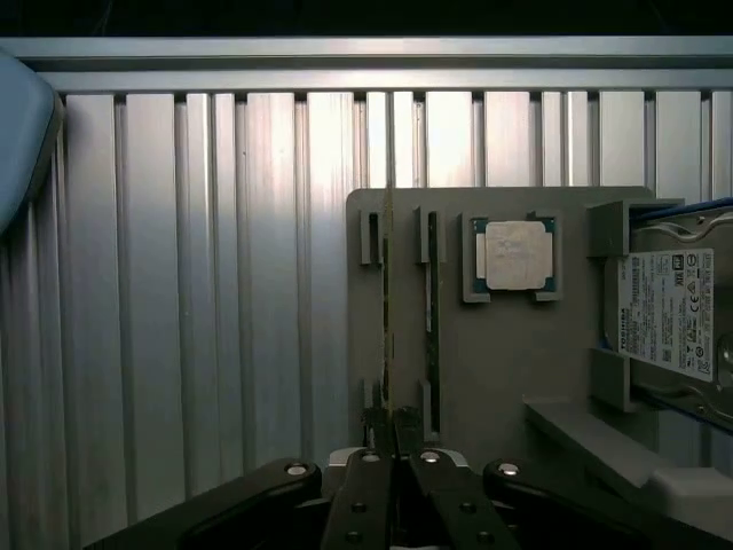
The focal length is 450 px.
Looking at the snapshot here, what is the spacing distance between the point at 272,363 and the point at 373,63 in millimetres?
213

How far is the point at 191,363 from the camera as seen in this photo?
30.0 centimetres

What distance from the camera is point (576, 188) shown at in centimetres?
29.9

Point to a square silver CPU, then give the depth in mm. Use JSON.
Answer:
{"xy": [517, 254], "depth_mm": 283}

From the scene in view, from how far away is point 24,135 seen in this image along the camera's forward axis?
0.859 feet

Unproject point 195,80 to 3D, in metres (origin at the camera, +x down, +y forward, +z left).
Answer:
(-0.133, 0.297, 0.113)

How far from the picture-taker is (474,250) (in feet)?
0.94

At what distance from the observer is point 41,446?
0.30 meters

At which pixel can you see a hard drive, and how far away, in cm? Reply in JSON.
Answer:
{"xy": [668, 316], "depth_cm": 23.2}

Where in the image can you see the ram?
(387, 299)

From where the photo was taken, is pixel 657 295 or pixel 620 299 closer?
pixel 657 295

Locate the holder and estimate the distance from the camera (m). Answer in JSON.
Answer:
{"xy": [491, 368], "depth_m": 0.297}

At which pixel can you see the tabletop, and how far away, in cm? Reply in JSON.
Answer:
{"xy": [172, 287], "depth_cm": 29.8}

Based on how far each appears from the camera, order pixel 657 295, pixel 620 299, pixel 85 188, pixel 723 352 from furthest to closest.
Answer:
1. pixel 85 188
2. pixel 620 299
3. pixel 657 295
4. pixel 723 352

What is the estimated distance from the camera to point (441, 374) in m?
0.29

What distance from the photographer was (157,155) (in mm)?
297

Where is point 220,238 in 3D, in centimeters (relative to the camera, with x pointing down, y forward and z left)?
(-2.8, 29.8, 9.6)

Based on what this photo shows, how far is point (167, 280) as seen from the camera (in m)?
0.30

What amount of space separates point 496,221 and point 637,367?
0.385 ft

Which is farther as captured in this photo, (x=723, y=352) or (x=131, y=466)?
(x=131, y=466)

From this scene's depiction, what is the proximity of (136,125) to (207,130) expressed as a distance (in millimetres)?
47

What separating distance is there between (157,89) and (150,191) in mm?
68
